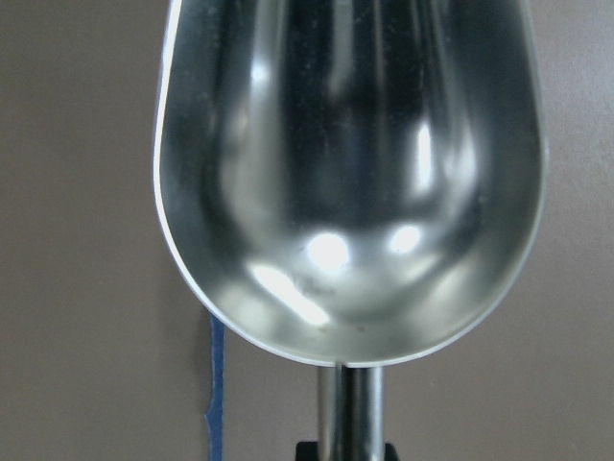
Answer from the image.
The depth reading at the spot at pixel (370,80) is 13.9 centimetres.
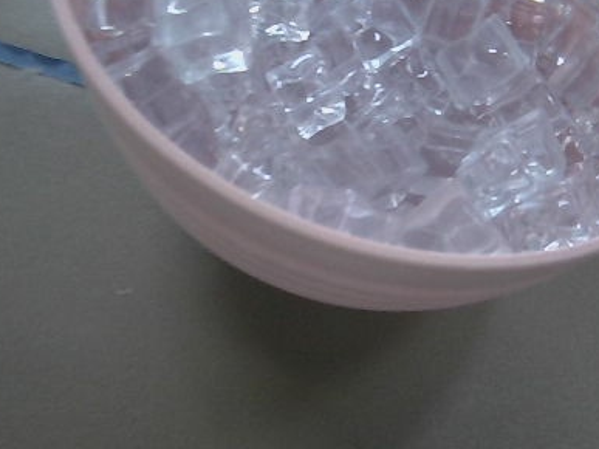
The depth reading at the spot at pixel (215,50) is 21.2 centimetres.
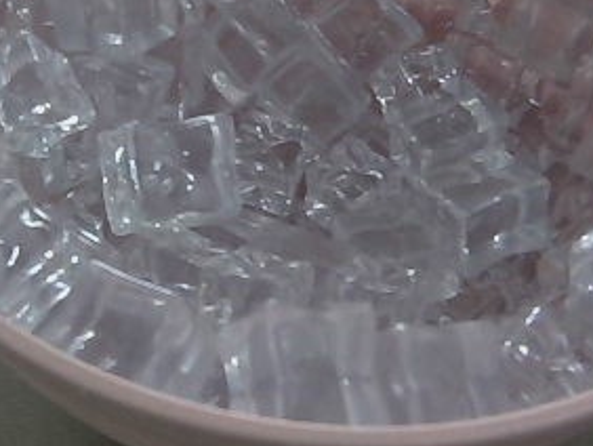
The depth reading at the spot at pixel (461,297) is 22.7 centimetres.
